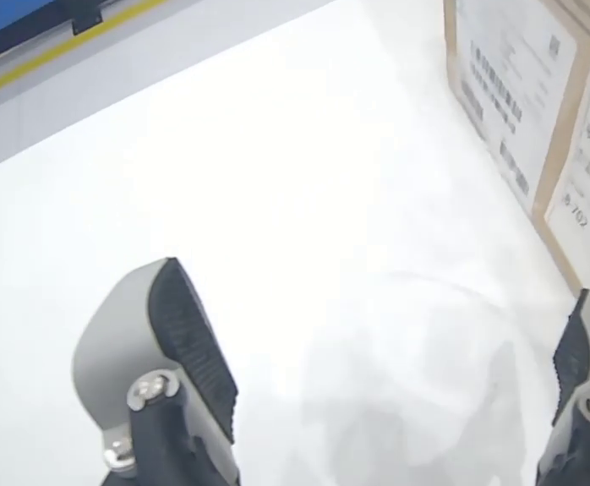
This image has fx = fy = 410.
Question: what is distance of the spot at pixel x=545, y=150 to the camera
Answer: 15.0cm

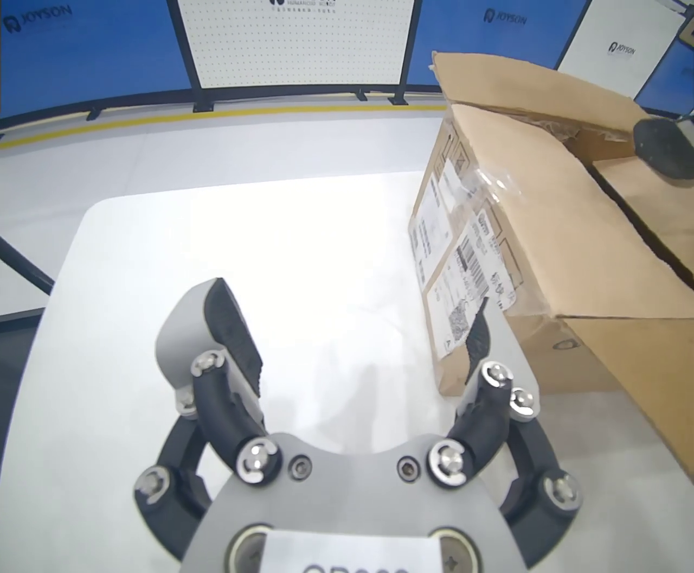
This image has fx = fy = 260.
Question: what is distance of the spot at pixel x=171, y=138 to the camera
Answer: 152.3cm

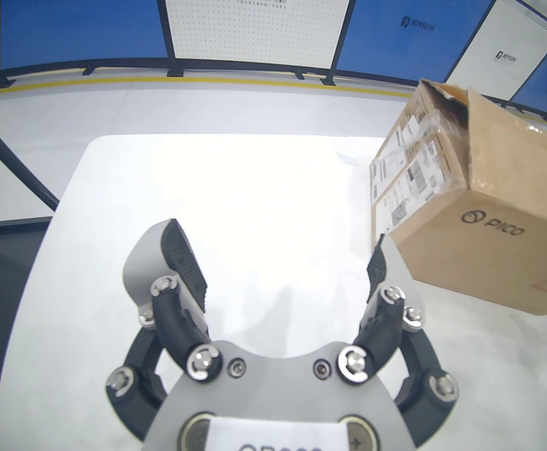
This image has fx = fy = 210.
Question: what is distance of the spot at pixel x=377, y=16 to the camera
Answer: 173.4cm

